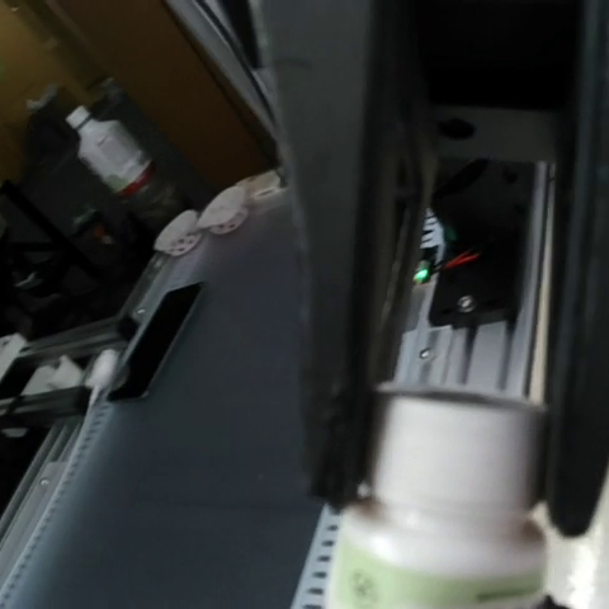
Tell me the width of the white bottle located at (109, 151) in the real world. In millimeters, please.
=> About 74 mm.
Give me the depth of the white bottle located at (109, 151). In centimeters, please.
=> About 85.1 cm.
